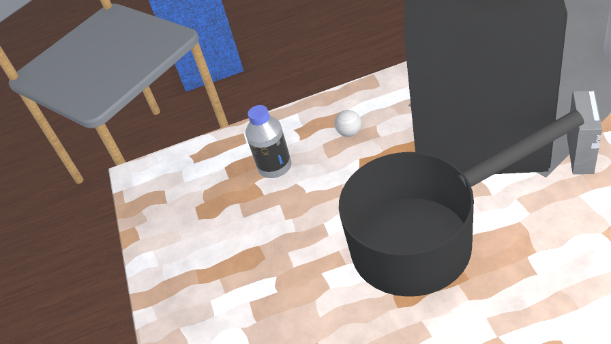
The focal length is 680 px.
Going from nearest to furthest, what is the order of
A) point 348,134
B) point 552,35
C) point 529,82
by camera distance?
point 552,35 < point 529,82 < point 348,134

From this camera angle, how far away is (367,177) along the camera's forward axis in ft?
3.060

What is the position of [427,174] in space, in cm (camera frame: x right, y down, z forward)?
(16.7, 0.3, 93.7)

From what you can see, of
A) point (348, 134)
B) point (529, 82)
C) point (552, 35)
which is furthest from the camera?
point (348, 134)

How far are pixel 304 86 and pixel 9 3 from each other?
100.2cm

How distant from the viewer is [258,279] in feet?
3.087

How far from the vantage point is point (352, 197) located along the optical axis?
0.927m

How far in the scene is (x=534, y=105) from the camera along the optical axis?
88.7 centimetres

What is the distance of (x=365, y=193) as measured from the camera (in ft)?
3.115

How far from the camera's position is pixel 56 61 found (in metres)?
2.021

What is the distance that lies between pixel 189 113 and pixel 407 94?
4.794 feet

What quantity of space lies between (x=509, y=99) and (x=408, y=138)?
0.713ft

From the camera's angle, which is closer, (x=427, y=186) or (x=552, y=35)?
(x=552, y=35)

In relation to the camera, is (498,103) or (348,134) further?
(348,134)

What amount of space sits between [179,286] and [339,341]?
0.816ft

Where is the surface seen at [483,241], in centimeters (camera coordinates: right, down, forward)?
(23.8, 9.3, 91.6)

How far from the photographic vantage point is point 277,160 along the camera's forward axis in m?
1.042

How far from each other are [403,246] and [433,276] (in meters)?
0.089

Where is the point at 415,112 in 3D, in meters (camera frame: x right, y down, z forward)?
(0.148, -0.080, 0.916)

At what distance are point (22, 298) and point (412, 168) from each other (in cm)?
152.5

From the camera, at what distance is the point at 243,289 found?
935 millimetres

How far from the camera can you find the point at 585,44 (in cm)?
114.4

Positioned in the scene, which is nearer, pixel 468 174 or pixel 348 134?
pixel 468 174
